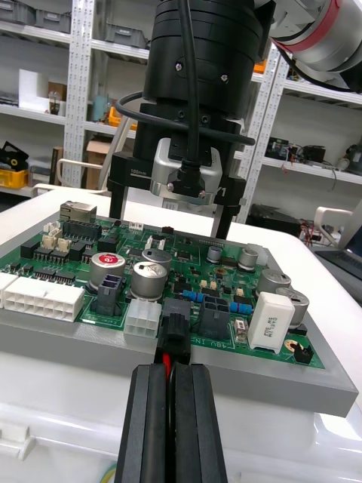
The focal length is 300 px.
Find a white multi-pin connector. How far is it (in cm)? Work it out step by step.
Position in the image: (41, 303)
Endpoints: (39, 315), (45, 281)
Apparent size = √((45 − 39)² + (315 − 281)²) = 35 px
Actual size ≈ 1.6 cm
Depth = focal length × actual size ÷ apparent size = 300 × 1.6 ÷ 35 = 13.7 cm
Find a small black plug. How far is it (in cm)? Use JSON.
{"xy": [176, 333], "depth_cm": 11.5}
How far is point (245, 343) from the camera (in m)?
0.137
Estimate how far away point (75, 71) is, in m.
2.208
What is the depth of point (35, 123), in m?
2.658
